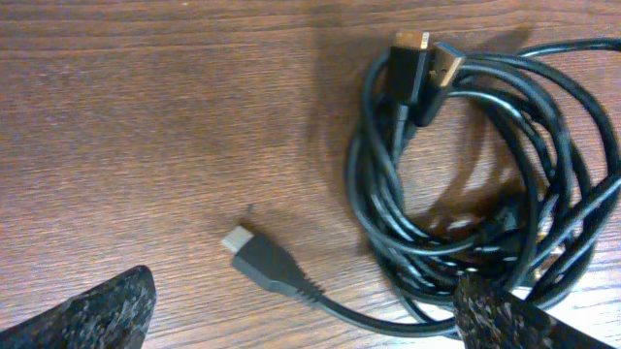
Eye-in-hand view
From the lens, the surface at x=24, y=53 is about 0.15 metres away.
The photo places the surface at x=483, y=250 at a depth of 0.16 metres.
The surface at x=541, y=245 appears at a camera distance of 0.14 metres.
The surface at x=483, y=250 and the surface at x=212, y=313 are 0.14 metres apart.
